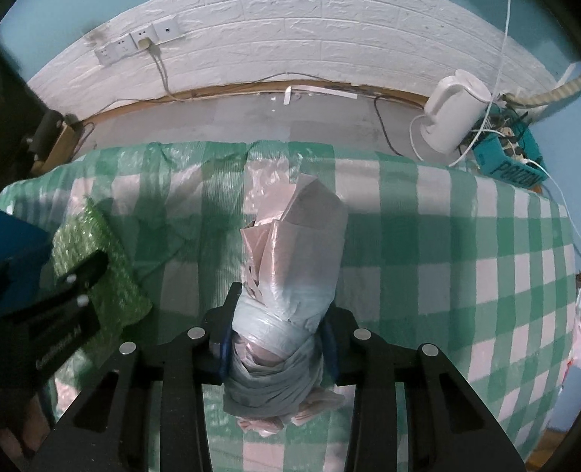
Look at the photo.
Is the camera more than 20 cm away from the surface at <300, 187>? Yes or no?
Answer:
No.
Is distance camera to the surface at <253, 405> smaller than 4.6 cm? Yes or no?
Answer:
No.
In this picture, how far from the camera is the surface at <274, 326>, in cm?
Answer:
Roughly 8.0 cm.
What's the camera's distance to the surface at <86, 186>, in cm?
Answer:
Roughly 14.1 cm.
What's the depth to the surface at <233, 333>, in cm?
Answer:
Roughly 8.2 cm.
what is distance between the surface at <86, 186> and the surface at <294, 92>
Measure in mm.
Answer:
Roughly 676 mm.
